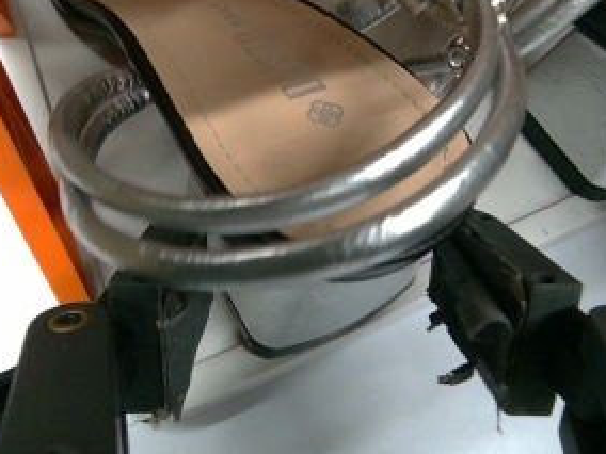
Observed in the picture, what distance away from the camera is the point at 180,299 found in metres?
0.07

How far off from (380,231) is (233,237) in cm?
2.1

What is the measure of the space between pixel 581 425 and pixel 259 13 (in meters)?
0.10

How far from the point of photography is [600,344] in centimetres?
6.3

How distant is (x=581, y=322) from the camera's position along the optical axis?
70 millimetres

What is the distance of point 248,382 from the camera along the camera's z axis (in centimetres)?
11.9

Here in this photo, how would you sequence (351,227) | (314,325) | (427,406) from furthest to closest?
(427,406) → (314,325) → (351,227)

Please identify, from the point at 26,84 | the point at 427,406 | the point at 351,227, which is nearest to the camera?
the point at 351,227

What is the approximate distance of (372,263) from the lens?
62 millimetres

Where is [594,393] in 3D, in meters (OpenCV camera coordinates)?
(0.040, 0.023, 0.066)

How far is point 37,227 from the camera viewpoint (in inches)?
3.87

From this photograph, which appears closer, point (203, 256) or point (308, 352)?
point (203, 256)

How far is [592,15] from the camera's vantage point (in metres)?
0.12

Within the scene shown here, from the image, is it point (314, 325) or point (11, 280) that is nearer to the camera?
point (314, 325)

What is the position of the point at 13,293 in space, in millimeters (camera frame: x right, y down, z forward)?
(-82, 19, 128)

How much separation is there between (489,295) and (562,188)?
9.6 centimetres

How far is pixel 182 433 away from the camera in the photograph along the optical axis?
11.8cm

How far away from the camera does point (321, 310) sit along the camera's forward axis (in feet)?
0.33

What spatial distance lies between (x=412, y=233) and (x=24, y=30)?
0.552 feet

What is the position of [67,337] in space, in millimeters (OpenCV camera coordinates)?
(-32, 15, 62)

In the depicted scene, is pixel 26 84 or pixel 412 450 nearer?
pixel 412 450

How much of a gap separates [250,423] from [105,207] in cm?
7.6
